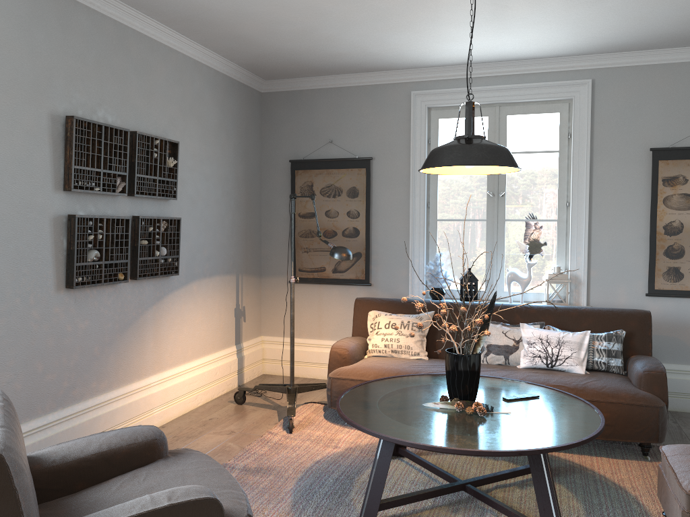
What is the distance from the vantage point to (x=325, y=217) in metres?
5.40

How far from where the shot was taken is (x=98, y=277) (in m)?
3.51

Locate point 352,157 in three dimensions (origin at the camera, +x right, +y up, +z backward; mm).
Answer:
(63, 873, -5347)

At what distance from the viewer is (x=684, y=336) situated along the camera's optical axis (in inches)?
180

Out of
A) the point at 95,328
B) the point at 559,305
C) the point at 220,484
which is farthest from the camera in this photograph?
the point at 559,305

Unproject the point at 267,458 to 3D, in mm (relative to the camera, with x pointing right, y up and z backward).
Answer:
(-452, -1187, -3472)

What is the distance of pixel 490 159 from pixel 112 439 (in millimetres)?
1999

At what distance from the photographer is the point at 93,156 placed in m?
3.45

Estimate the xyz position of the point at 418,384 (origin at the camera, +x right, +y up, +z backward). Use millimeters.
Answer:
(420, -742, -3405)

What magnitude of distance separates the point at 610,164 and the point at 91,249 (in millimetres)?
3816

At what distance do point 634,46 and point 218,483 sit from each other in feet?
13.7

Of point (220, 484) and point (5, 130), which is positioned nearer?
point (220, 484)

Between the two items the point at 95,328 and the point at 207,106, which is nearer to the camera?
the point at 95,328

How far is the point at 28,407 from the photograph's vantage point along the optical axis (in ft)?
10.2

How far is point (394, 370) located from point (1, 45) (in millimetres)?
2911

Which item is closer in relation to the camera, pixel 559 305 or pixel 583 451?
pixel 583 451

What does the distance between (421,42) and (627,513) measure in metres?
3.26

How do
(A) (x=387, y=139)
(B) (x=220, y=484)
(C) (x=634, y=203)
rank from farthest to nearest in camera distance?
(A) (x=387, y=139) > (C) (x=634, y=203) > (B) (x=220, y=484)

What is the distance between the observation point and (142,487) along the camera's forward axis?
85.5 inches

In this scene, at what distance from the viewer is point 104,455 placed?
227 cm

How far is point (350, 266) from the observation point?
5351 millimetres

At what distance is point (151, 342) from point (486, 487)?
7.75 feet

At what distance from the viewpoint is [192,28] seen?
4090mm
